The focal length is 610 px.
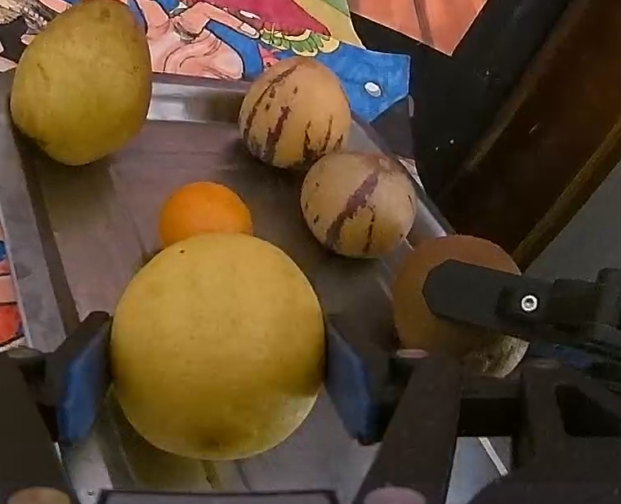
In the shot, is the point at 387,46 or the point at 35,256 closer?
the point at 35,256

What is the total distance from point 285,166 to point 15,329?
147 mm

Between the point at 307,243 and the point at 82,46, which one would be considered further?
the point at 307,243

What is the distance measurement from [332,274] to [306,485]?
0.097 m

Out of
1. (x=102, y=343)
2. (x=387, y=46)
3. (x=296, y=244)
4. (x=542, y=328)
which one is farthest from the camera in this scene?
(x=387, y=46)

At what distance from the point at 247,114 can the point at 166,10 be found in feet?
0.355

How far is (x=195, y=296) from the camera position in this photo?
12.4 cm

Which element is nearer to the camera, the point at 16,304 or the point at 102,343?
the point at 102,343

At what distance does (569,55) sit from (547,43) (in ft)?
0.196

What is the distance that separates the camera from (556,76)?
900 mm

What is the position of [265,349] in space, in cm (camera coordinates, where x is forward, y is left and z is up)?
(12.3, 0.9, -2.0)

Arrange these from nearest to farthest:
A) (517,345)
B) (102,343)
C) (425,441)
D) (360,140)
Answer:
(425,441), (102,343), (517,345), (360,140)

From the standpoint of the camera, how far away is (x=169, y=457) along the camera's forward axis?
0.158 meters

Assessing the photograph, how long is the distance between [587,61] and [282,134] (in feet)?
2.516

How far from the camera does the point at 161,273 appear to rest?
12.9 centimetres

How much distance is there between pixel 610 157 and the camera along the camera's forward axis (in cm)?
76.5

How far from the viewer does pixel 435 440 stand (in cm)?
7.9

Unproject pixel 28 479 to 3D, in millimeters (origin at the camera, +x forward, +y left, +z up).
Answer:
(64, 32, -28)

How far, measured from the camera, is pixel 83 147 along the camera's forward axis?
0.677ft

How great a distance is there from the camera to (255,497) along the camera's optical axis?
65 millimetres

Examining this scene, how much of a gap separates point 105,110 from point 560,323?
0.164 meters

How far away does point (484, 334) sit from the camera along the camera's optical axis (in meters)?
0.191

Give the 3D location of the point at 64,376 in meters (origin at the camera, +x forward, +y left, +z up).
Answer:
(0.100, 0.043, -0.023)
